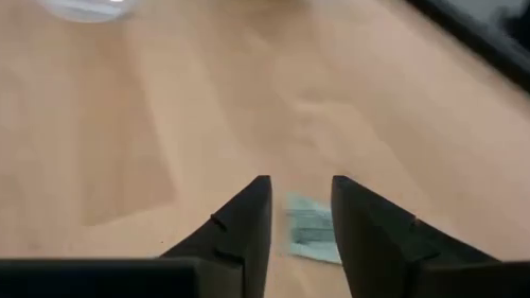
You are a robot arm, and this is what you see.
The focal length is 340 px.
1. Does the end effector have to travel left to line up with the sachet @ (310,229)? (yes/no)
No.
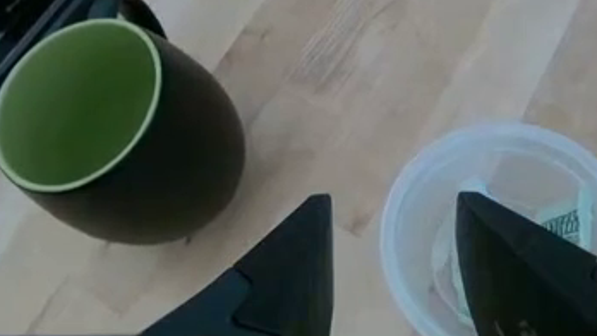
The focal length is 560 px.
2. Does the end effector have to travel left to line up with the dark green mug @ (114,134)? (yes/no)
Yes.
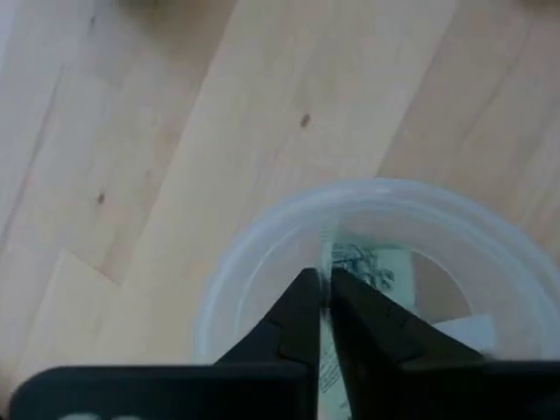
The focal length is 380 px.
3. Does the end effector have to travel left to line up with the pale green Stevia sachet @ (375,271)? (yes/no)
No.
